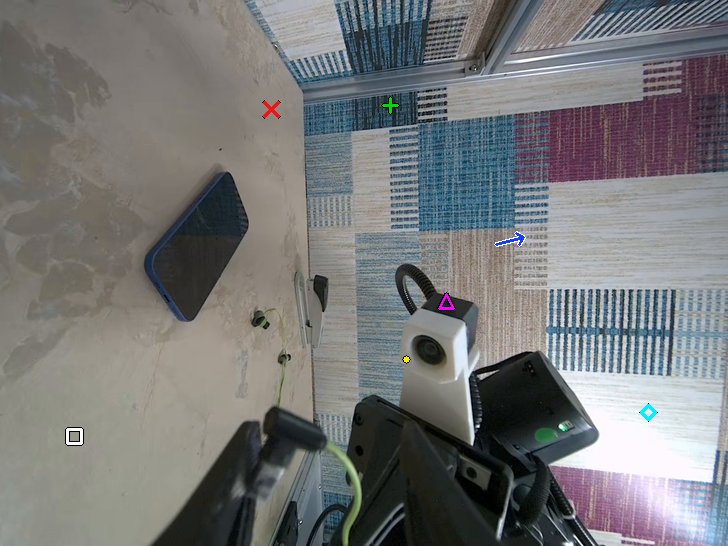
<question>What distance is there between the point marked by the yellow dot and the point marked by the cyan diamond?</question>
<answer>0.689 m</answer>
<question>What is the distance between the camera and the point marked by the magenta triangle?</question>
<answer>0.207 m</answer>
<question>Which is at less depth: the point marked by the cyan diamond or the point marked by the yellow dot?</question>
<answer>the point marked by the yellow dot</answer>
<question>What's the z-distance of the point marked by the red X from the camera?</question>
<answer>0.442 m</answer>
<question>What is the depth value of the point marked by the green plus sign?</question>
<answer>0.622 m</answer>
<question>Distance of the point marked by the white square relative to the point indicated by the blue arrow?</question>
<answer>0.675 m</answer>
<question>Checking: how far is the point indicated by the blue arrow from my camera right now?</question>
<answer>0.620 m</answer>
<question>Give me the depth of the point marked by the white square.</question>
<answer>0.162 m</answer>
